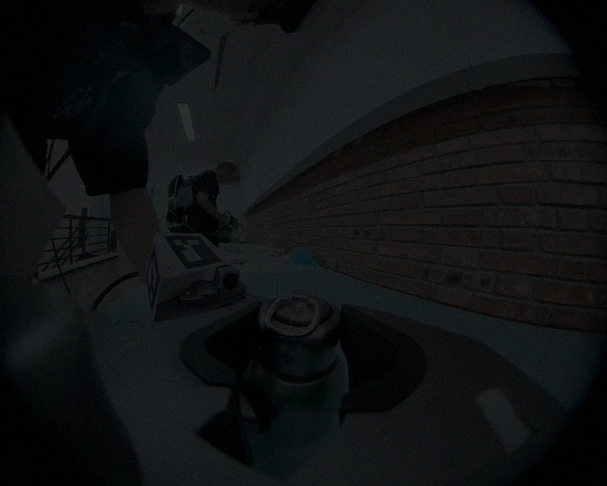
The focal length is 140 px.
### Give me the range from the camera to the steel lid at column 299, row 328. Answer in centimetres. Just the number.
6.8

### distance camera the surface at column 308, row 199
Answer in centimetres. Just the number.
97.8

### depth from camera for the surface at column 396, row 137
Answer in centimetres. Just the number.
43.0

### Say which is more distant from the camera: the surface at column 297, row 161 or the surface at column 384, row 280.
surface at column 297, row 161

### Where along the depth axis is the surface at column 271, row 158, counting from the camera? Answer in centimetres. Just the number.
141.8

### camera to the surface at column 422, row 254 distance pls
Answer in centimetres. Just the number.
37.0

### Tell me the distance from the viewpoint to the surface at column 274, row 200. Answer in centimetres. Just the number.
164.4

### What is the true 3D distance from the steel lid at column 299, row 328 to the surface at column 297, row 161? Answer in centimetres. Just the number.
97.4

